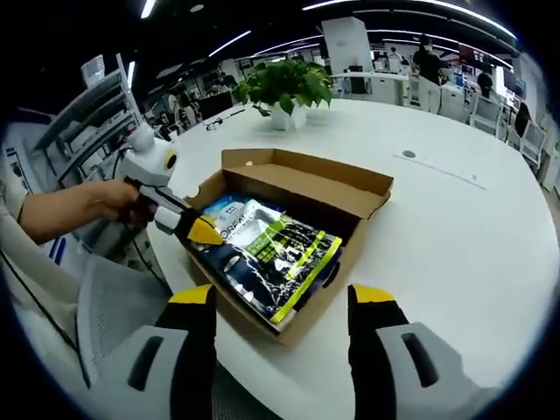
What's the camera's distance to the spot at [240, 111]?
128.8 centimeters.

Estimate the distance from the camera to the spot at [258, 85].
54.0 centimeters.

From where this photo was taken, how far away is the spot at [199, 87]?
478.3 centimeters.

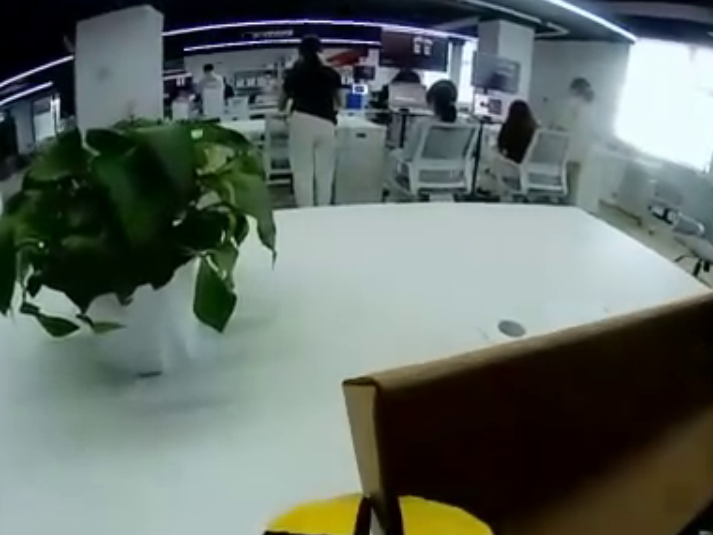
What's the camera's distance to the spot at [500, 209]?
105.6 centimeters.

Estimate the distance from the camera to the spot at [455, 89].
232.0 centimeters.

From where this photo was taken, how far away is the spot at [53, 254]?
27.7 centimeters.

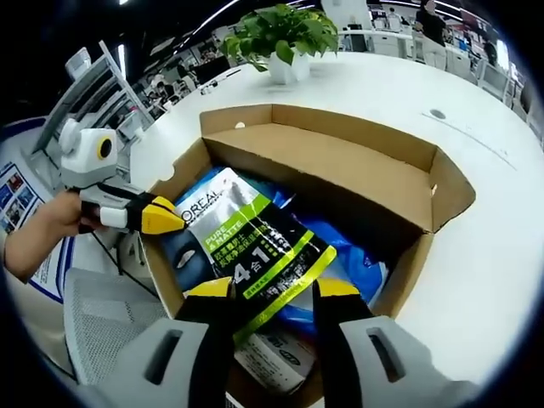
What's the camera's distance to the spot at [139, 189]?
18.0 centimeters.

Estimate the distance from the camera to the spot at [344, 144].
21.8 centimeters.

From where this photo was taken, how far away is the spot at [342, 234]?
13.4 centimeters.

